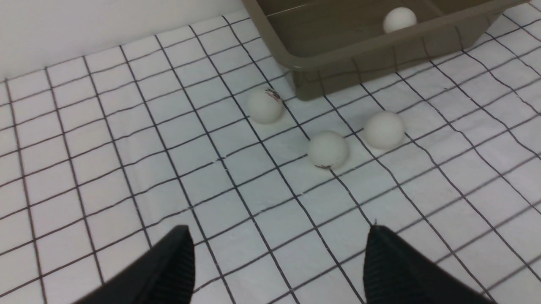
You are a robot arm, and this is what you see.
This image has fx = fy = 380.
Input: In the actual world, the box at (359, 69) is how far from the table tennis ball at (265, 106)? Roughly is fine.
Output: Roughly 11 centimeters.
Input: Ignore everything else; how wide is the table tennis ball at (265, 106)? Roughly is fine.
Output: Roughly 4 centimeters.
